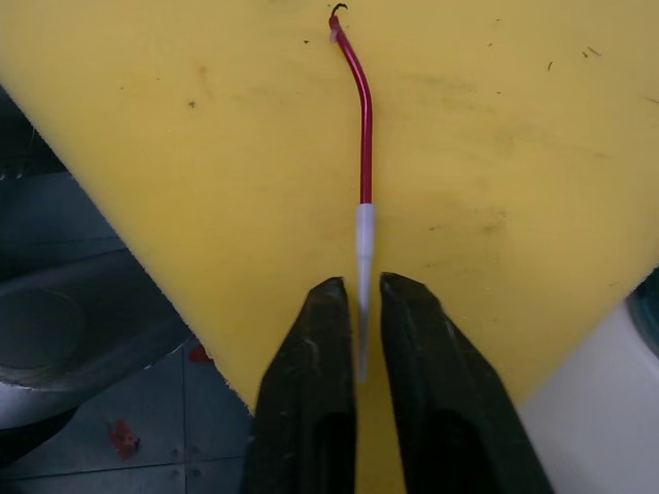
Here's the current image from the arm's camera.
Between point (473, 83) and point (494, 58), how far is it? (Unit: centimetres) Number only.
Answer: 1.2
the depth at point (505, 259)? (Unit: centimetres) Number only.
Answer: 11.3
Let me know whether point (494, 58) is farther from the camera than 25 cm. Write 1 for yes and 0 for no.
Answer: 0
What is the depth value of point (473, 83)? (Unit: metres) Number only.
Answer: 0.126
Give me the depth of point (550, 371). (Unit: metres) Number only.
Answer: 0.107
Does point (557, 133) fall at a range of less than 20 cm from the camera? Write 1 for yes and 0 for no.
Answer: 1
